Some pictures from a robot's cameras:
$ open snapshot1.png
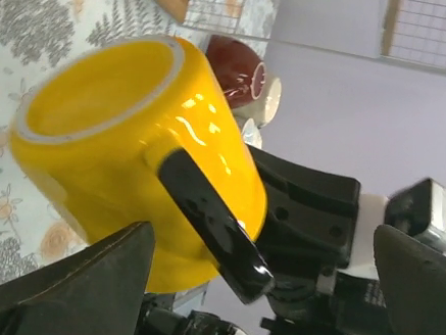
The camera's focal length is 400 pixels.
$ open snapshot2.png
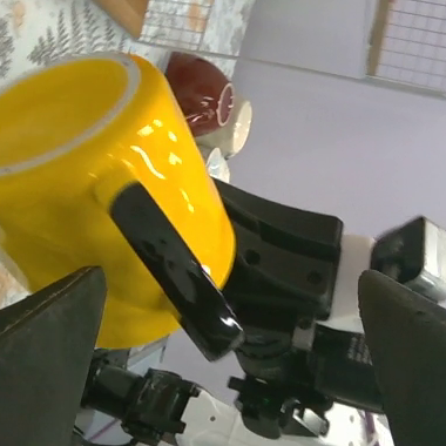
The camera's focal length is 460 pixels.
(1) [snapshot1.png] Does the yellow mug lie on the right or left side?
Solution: left
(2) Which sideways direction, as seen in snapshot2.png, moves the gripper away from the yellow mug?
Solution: right
